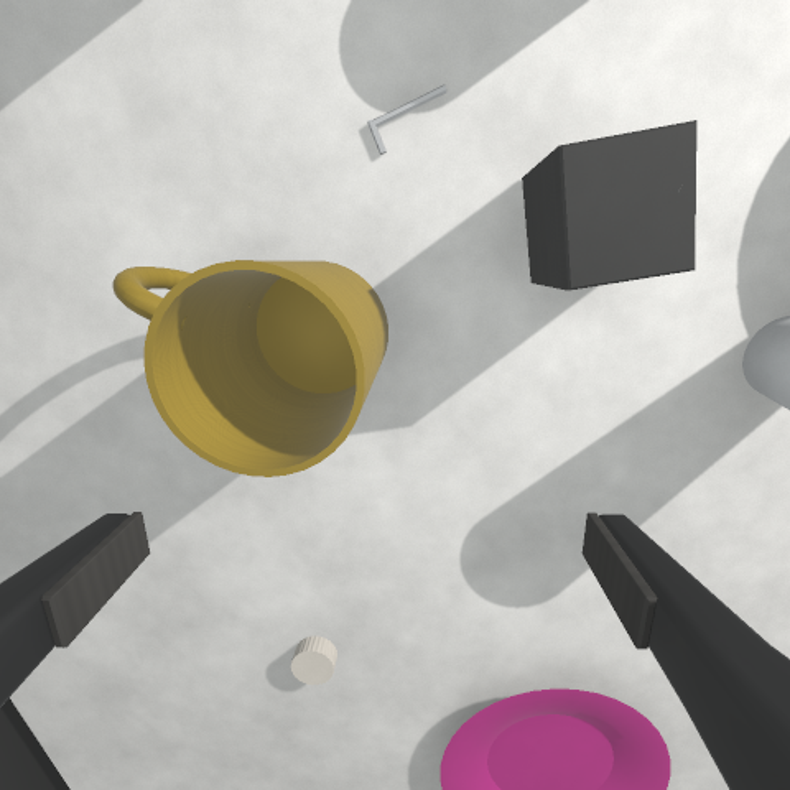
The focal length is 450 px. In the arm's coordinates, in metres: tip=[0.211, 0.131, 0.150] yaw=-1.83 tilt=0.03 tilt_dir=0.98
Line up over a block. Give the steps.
Block: at (613, 209)
Going straight down, the gripper lands at: (403, 358)
Offset right in the picture ≈ 0.086 m
Offset up in the picture ≈ 0.074 m
Picture right, in the arm's axes = (cos(yaw), sin(yaw)) = (cos(-1.83), sin(-1.83)) = (-0.256, -0.967)
Picture up, in the arm's axes = (-sin(yaw), cos(yaw)) = (0.967, -0.256)
Move = offset right × picture right + offset up × picture up = 0.086 × (-0.256, -0.967) + 0.074 × (0.967, -0.256) = (0.050, -0.102) m
Target = tip + move = (0.211, 0.131) + (0.050, -0.102) = (0.261, 0.029) m
Distance to move = √(0.050² + (-0.102)²) = 0.114 m
Lined up to begin with (within 0.02 m)? 0.114 ≥ 0.02, so no
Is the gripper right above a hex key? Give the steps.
Hex key: at (400, 112)
Going straight down, the gripper lands at: (403, 358)
Offset right in the picture ≈ -0.001 m
Offset up in the picture ≈ 0.127 m
Picture right, in the arm's axes = (cos(yaw), sin(yaw)) = (cos(-1.83), sin(-1.83)) = (-0.256, -0.967)
Picture up, in the arm's axes = (-sin(yaw), cos(yaw)) = (0.967, -0.256)
Move = offset right × picture right + offset up × picture up = -0.001 × (-0.256, -0.967) + 0.127 × (0.967, -0.256) = (0.123, -0.032) m
Target = tip + move = (0.211, 0.131) + (0.123, -0.032) = (0.334, 0.099) m
Distance to move = √(0.123² + (-0.032)²) = 0.127 m
Lined up (within 0.02 m)? 0.127 ≥ 0.02, so no
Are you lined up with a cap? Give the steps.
Cap: at (315, 660)
Going straight down, the gripper lands at: (403, 358)
Offset right in the picture ≈ -0.063 m
Offset up in the picture ≈ -0.213 m
Picture right, in the arm's axes = (cos(yaw), sin(yaw)) = (cos(-1.83), sin(-1.83)) = (-0.256, -0.967)
Picture up, in the arm's axes = (-sin(yaw), cos(yaw)) = (0.967, -0.256)
Move = offset right × picture right + offset up × picture up = -0.063 × (-0.256, -0.967) + (-0.213) × (0.967, -0.256) = (-0.190, 0.115) m
Target = tip + move = (0.211, 0.131) + (-0.190, 0.115) = (0.021, 0.246) m
Distance to move = √((-0.190)² + 0.115²) = 0.222 m
Lined up (within 0.02 m)? 0.222 ≥ 0.02, so no
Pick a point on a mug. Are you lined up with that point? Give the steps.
Mug: at (259, 357)
Going straight down, the gripper lands at: (403, 358)
Offset right in the picture ≈ -0.083 m
Offset up in the picture ≈ 0.003 m
Picture right, in the arm's axes = (cos(yaw), sin(yaw)) = (cos(-1.83), sin(-1.83)) = (-0.256, -0.967)
Picture up, in the arm's axes = (-sin(yaw), cos(yaw)) = (0.967, -0.256)
Move = offset right × picture right + offset up × picture up = -0.083 × (-0.256, -0.967) + 0.003 × (0.967, -0.256) = (0.024, 0.079) m
Target = tip + move = (0.211, 0.131) + (0.024, 0.079) = (0.235, 0.210) m
Distance to move = √(0.024² + 0.079²) = 0.083 m
Lined up (within 0.02 m)? 0.083 ≥ 0.02, so no
